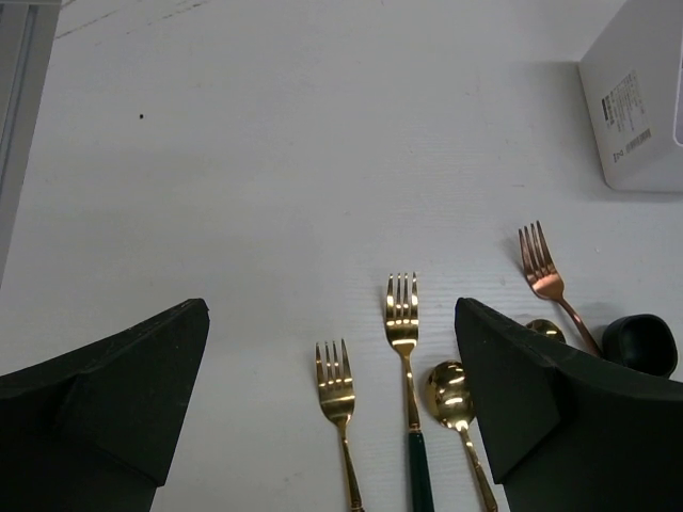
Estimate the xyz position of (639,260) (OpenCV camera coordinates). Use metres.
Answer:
(0.244, -0.001, 0.341)

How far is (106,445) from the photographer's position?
0.283 feet

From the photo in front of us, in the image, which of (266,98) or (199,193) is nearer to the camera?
(199,193)

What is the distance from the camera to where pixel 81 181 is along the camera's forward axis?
320 millimetres

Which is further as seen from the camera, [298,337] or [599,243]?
[599,243]

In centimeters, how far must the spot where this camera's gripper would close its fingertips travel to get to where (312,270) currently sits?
16.6

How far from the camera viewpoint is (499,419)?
0.10 metres

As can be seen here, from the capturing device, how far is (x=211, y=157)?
1.103ft

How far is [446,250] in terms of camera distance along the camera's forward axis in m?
0.33

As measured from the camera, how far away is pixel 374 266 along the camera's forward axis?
12.57 inches

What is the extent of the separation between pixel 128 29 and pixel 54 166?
14.6 centimetres

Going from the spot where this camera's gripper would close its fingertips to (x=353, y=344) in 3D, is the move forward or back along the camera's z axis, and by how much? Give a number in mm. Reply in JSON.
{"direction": "forward", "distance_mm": 150}

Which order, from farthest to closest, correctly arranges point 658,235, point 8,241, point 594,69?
point 594,69 → point 658,235 → point 8,241

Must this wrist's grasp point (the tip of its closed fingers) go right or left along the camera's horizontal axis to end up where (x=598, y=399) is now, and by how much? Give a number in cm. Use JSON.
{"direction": "right", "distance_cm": 4.5}

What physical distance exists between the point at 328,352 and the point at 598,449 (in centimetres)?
23.8

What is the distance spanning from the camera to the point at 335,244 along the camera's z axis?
32.2 centimetres

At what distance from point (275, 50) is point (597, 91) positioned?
291 millimetres

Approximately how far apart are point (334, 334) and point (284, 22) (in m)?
0.29

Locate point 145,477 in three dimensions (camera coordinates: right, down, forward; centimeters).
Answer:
(-4.9, 5.4, 10.3)

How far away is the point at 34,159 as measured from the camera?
323mm

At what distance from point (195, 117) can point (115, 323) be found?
17.7 cm

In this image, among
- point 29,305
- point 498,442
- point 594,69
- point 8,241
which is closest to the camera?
point 498,442

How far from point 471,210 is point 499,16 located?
0.726ft

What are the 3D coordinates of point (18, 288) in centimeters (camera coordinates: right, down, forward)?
(-23.0, 1.9, 29.1)

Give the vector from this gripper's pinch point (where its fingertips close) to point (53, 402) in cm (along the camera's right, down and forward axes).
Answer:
(-4.4, 0.8, -7.8)

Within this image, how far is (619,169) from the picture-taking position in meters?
0.34

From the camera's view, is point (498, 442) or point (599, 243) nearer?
point (498, 442)
